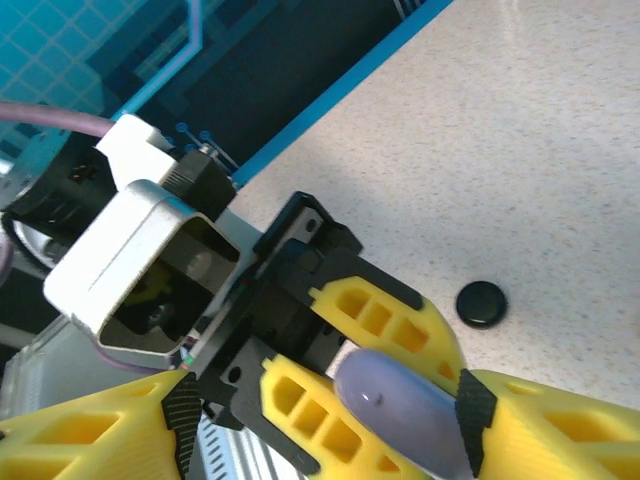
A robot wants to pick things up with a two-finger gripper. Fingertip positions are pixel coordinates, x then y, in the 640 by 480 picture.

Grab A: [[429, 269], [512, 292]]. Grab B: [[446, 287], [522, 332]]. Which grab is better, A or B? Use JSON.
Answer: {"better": "B", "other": "slips"}

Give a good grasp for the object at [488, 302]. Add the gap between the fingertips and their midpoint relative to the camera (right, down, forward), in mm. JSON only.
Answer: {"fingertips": [[450, 322], [515, 292]], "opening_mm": 69, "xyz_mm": [160, 64, 388]}

